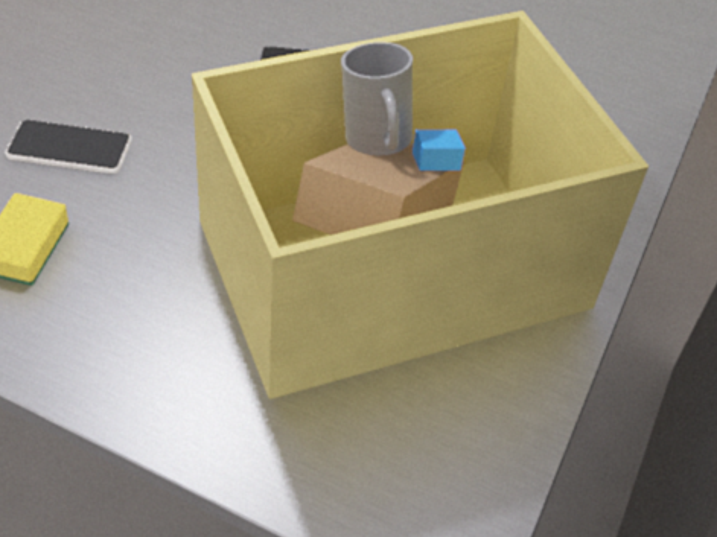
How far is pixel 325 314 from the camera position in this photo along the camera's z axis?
39.07 inches

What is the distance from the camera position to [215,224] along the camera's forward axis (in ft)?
3.69

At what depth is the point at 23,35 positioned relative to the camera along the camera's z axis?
1.42 metres

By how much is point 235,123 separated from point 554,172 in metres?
0.36

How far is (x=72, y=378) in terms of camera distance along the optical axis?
106.5 cm

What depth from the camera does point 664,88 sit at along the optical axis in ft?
4.73

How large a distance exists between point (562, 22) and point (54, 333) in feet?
2.84

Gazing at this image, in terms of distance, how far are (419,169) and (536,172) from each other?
182 mm

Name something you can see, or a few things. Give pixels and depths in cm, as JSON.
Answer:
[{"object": "mug", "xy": [378, 98], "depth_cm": 105.3}, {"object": "block", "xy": [437, 149], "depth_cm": 107.7}, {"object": "phone", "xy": [69, 146], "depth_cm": 127.1}, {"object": "box", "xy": [369, 189], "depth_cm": 101.4}]

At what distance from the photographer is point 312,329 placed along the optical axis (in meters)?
1.00

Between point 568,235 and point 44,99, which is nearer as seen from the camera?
point 568,235

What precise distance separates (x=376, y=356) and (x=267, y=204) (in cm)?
25.4

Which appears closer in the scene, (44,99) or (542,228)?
(542,228)

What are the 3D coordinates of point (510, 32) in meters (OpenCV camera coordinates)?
(0.170, -0.264, 1.168)

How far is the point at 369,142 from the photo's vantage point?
3.577ft

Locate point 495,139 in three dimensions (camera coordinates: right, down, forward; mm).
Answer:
(168, -158, 1283)

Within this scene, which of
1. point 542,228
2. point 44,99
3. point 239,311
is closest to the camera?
point 542,228

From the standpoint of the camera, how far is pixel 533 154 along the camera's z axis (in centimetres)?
120.2
